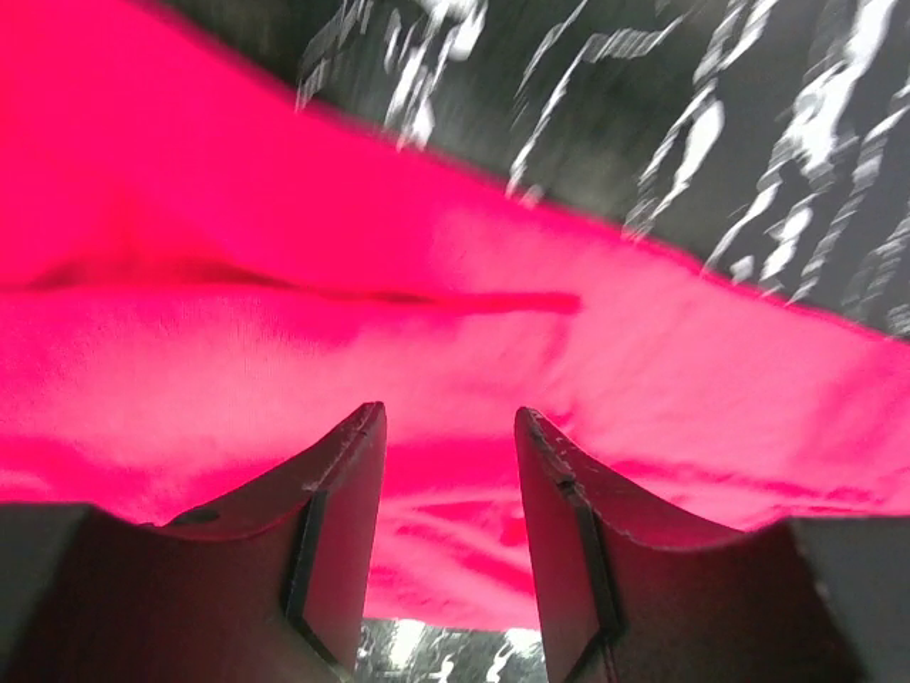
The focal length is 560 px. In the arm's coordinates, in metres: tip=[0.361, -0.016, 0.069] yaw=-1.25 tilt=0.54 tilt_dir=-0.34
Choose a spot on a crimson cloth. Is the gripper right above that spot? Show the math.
Crimson cloth: pixel (232, 269)
Going straight down, the gripper lands at: (403, 346)
Offset right in the image ≈ -0.049 m
Offset up in the image ≈ 0.032 m
Image right, in the arm's axes = (cos(yaw), sin(yaw)) = (cos(-1.25), sin(-1.25)) = (0.315, -0.949)
Image up, in the arm's axes = (-sin(yaw), cos(yaw)) = (0.949, 0.315)
Move = offset right · image right + offset up · image up = -0.049 · (0.315, -0.949) + 0.032 · (0.949, 0.315) = (0.015, 0.057) m
New position = tip + move = (0.361, -0.016) + (0.015, 0.057) = (0.376, 0.041) m
Distance to move = √(0.015² + 0.057²) = 0.059 m
Lined up (within 0.02 m)? 0.059 ≥ 0.02, so no
